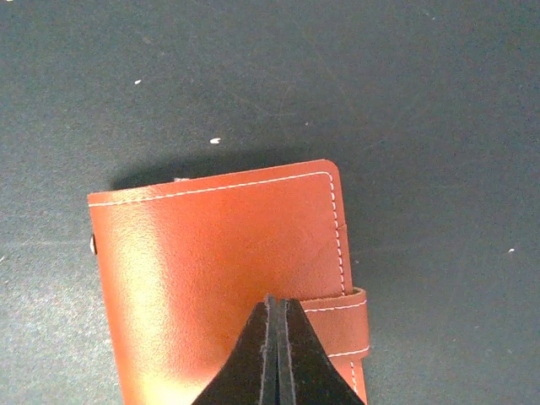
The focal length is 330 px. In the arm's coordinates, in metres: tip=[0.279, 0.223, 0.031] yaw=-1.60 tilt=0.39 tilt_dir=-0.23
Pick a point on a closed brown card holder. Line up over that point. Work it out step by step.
Closed brown card holder: at (220, 270)
Where the gripper would land: (276, 318)
Offset right in the image ≈ -0.015 m
Offset up in the image ≈ 0.015 m
Image right, in the arm's axes = (cos(yaw), sin(yaw)) = (cos(-1.60), sin(-1.60)) = (-0.029, -1.000)
Image up, in the arm's axes = (-sin(yaw), cos(yaw)) = (1.000, -0.029)
Move = offset right × image right + offset up × image up = -0.015 × (-0.029, -1.000) + 0.015 × (1.000, -0.029) = (0.015, 0.015) m
Target = tip + move = (0.279, 0.223) + (0.015, 0.015) = (0.294, 0.238) m
Distance to move = √(0.015² + 0.015²) = 0.021 m
Lined up already (within 0.02 m)? 0.021 ≥ 0.02, so no
